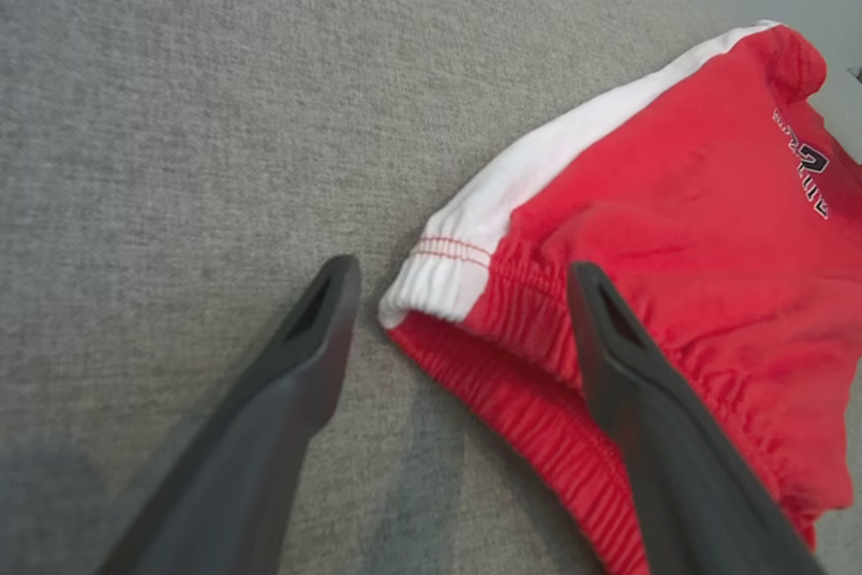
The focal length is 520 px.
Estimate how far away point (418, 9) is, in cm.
15.2
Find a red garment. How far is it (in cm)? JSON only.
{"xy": [687, 182], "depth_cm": 17.8}
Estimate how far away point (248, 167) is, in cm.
10.8
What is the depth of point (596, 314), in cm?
8.5
